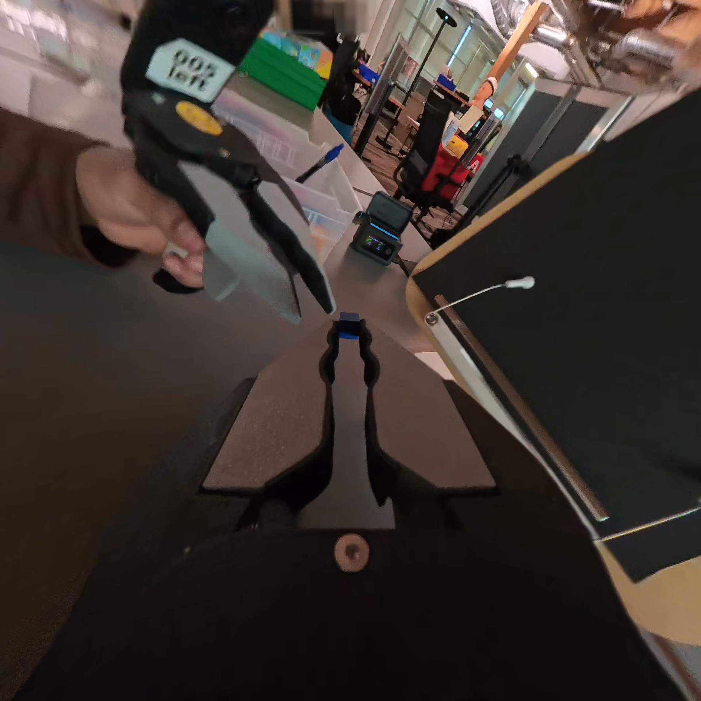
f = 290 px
Between the small blue block at pixel (349, 325) and the spot at pixel (153, 493), the one more in the foreground is the spot at pixel (153, 493).
Between the spot at pixel (198, 269) and the spot at pixel (611, 183), the one more in the foreground is the spot at pixel (198, 269).
Between the spot at pixel (372, 176) and the spot at pixel (33, 647), the one more in the foreground is the spot at pixel (33, 647).
Between the spot at pixel (563, 582) and the spot at pixel (604, 467), the one more in the foreground is the spot at pixel (563, 582).
distance from the small blue block at pixel (349, 325) to the spot at pixel (604, 467) is roughly 8.7 in
The vector from the spot at pixel (563, 582) to the spot at pixel (611, 183) has a length of 13.6 in.
